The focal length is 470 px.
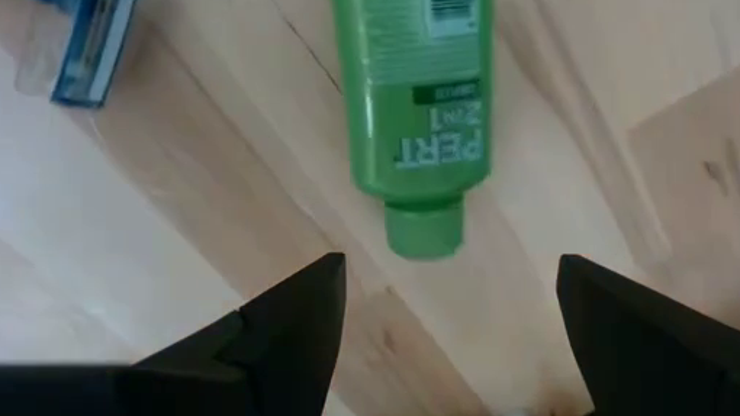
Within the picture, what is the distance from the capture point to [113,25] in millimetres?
110

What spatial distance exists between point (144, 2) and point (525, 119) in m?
0.105

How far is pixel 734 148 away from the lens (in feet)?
0.450

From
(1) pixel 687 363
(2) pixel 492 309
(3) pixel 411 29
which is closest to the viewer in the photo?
(1) pixel 687 363

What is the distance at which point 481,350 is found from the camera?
0.169 meters

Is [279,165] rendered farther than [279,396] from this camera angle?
Yes

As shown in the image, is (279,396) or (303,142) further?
(303,142)

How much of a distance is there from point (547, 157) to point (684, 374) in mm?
87

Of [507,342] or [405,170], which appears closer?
[405,170]

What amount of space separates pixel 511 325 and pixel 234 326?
11.8 cm

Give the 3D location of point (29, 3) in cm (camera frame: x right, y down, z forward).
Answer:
(-8.3, -5.0, 11.9)

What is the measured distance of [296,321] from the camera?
0.246 feet

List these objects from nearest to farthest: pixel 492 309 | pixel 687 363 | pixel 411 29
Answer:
pixel 687 363, pixel 411 29, pixel 492 309

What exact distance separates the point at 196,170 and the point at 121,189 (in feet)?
0.074

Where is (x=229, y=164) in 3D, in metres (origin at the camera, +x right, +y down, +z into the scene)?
(-0.040, -0.013, 0.137)

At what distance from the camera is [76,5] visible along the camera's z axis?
0.106 metres

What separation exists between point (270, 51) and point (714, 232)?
15.4 cm

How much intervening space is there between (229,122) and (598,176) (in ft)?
0.364

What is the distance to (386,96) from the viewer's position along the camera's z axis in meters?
0.106

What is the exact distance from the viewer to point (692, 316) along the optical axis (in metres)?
0.069

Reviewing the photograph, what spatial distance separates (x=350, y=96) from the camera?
11.0cm

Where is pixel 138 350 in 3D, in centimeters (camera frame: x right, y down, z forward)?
(-7.7, 4.8, 16.5)

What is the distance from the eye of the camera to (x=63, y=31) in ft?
0.400
